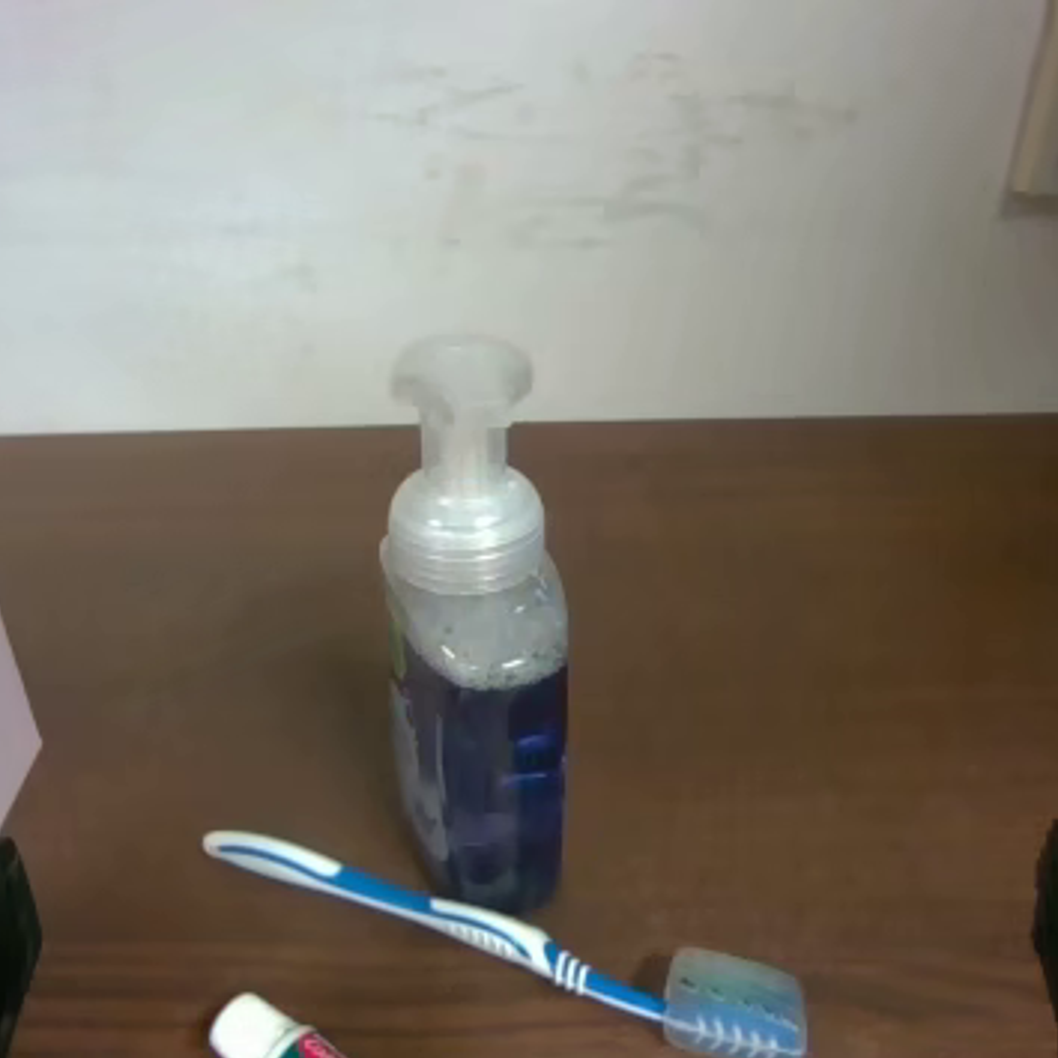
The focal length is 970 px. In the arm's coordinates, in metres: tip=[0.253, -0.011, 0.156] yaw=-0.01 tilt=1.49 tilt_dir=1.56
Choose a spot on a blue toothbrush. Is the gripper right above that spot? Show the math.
Blue toothbrush: at (730, 1014)
Where the gripper would land: below the picture
Error right in the picture: about 0.058 m
Error up in the picture: about 0.092 m
Picture right, in the arm's axes = (cos(yaw), sin(yaw)) = (cos(-0.01), sin(-0.01)) = (1.000, -0.010)
Picture up, in the arm's axes = (-sin(yaw), cos(yaw)) = (0.010, 1.000)
Move = error right * picture right + error up * picture up = 0.058 * (1.000, -0.010) + 0.092 * (0.010, 1.000) = (0.059, 0.091) m
New position = tip + move = (0.253, -0.011) + (0.059, 0.091) = (0.312, 0.080) m
Distance to move = sqrt(0.059^2 + 0.091^2) = 0.108 m
Lined up (within 0.02 m)? 0.108 >= 0.02, so no
